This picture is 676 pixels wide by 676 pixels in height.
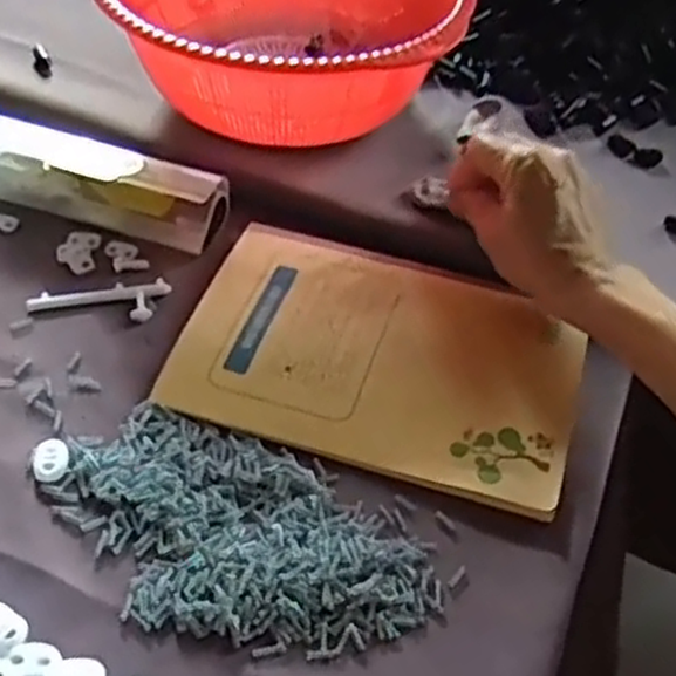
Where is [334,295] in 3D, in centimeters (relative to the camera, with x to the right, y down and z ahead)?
(-0.2, -2.3, 50.2)

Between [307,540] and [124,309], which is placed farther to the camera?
[124,309]

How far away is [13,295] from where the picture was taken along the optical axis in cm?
50.9

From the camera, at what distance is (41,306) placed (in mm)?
502

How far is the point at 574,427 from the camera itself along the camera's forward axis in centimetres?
44.4

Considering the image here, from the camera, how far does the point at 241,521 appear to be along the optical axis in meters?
0.407

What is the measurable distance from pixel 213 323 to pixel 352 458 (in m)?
0.113

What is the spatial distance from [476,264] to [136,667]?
0.283m

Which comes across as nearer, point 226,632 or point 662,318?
point 226,632

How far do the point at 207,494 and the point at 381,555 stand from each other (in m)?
0.086

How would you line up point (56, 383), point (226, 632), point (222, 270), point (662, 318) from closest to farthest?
point (226, 632)
point (662, 318)
point (56, 383)
point (222, 270)

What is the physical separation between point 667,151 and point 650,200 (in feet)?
0.228

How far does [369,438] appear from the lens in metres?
0.443

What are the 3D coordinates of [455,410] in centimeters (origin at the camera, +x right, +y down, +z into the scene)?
(6.0, 3.7, 45.5)

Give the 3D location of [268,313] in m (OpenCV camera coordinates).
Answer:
(-0.038, -0.013, 0.493)

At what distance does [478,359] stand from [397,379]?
1.84 inches

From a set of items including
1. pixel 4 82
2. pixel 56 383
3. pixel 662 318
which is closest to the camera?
pixel 662 318

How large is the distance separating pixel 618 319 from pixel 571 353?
0.046 meters

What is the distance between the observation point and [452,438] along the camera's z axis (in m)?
0.442

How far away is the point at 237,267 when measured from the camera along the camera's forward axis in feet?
1.705

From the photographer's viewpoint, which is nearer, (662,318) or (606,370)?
(662,318)

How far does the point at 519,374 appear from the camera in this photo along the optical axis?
46.8 centimetres

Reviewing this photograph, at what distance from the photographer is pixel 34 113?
0.625 metres
